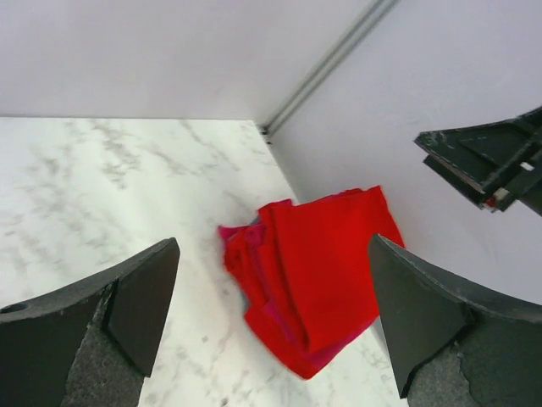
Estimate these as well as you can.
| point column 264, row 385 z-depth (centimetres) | 48.4 |
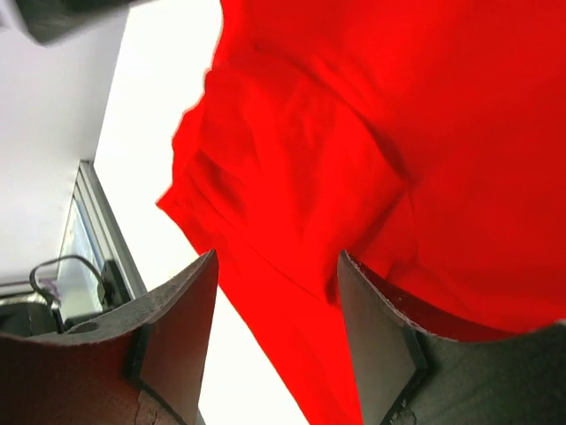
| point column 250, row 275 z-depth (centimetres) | 25.7 |
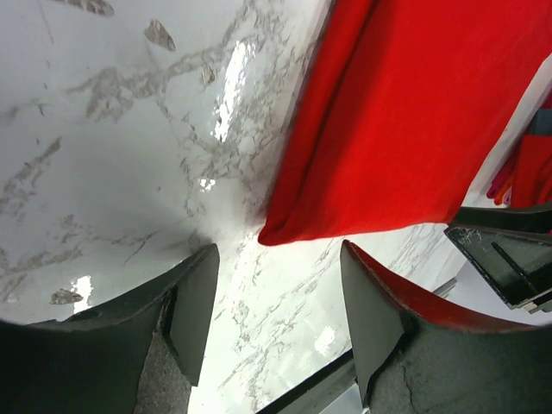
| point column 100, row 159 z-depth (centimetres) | 9.7 |
